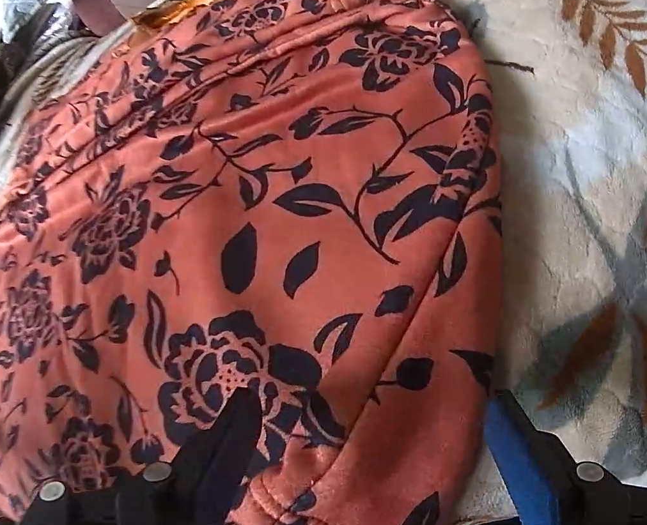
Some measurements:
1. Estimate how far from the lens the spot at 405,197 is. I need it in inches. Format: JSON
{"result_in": 5.8}
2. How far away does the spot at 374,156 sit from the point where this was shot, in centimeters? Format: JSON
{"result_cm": 16.2}
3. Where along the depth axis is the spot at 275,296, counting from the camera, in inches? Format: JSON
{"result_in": 5.9}
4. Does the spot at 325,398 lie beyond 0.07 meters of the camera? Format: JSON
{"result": true}
